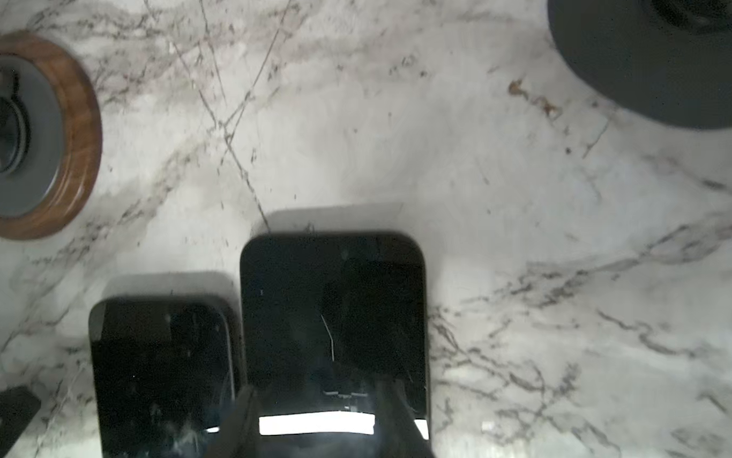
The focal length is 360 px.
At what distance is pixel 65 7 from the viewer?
0.143m

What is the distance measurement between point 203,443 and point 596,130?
185 millimetres

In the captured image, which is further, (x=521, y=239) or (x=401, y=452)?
(x=521, y=239)

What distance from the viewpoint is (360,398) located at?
0.458 feet

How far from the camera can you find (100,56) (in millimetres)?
144

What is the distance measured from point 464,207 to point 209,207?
10.3 centimetres

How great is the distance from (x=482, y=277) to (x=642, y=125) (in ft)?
0.223

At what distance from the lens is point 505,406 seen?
0.144 metres

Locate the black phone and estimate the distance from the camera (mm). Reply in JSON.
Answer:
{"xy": [332, 305], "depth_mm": 137}

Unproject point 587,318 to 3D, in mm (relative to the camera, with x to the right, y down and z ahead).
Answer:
(73, 28, 139)

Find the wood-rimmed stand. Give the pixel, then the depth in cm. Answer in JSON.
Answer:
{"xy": [81, 132], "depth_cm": 14.1}

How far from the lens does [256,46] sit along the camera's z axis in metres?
0.137

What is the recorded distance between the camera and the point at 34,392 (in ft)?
0.541

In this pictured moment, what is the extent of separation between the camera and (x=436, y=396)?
0.146 metres

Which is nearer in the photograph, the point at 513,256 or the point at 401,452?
the point at 401,452

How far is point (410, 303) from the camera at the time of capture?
13.4 cm

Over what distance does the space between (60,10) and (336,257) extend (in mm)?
170

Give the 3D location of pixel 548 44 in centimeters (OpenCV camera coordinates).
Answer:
(6.1, -5.9, 13.0)

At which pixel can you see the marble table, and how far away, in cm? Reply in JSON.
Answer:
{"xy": [533, 227], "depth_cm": 13.7}
